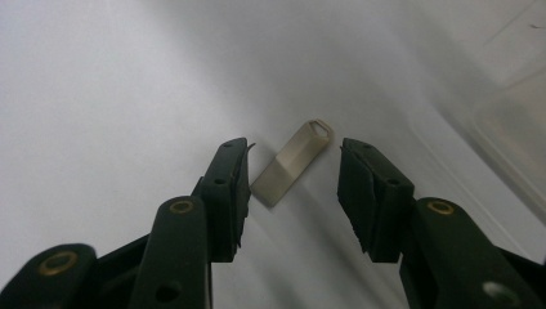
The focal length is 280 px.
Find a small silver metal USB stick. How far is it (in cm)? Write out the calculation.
Position in the image: (292, 161)
Edges: (260, 199), (325, 123)
Size in pixels = √((325 − 260)² + (199 − 123)²) = 100 px
True size ≈ 4.1 cm
Distance = focal length × true size ÷ size in pixels = 280 × 4.1 ÷ 100 = 11.5 cm
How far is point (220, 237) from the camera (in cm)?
6.9
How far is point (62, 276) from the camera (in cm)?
4.8
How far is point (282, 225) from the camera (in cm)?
11.1
